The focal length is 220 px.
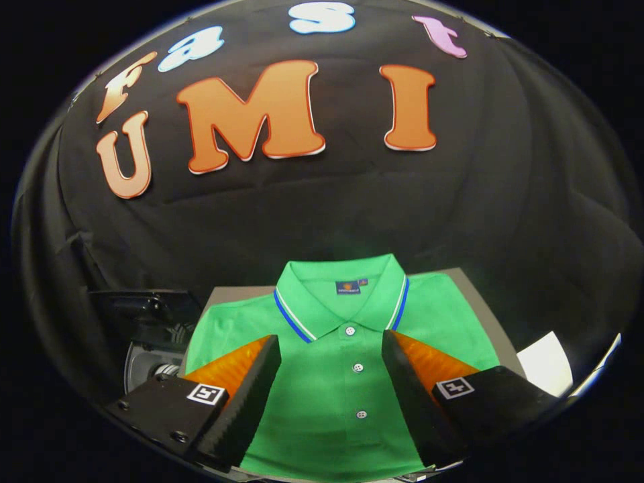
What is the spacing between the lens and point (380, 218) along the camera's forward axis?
570 mm

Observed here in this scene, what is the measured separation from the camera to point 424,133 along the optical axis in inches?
16.72

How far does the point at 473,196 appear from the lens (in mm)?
521

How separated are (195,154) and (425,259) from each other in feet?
2.51

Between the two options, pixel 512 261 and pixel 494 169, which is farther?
pixel 512 261

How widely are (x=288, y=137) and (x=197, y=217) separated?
35.8 cm

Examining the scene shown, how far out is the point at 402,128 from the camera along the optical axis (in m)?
0.42

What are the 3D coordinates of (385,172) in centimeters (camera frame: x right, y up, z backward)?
(15.5, 19.8, -49.4)

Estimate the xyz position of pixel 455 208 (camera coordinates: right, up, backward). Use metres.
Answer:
(0.394, 0.113, -0.548)

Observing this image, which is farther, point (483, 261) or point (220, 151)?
point (483, 261)

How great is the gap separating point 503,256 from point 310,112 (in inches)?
36.15

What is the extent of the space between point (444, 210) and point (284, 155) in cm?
46.9

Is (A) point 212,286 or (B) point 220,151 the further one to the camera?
(A) point 212,286

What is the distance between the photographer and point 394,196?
0.53m

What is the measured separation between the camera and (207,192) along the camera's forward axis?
0.51 meters

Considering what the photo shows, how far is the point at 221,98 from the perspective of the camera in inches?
13.89

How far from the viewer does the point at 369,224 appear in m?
0.58
